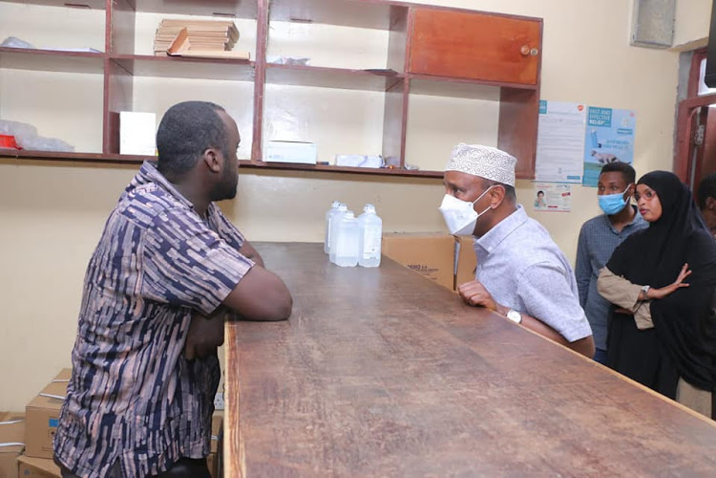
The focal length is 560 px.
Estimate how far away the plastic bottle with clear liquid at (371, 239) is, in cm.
219.5
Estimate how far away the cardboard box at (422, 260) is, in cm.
276.8
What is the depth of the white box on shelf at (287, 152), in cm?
267.4
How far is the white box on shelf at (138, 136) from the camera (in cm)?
260.7
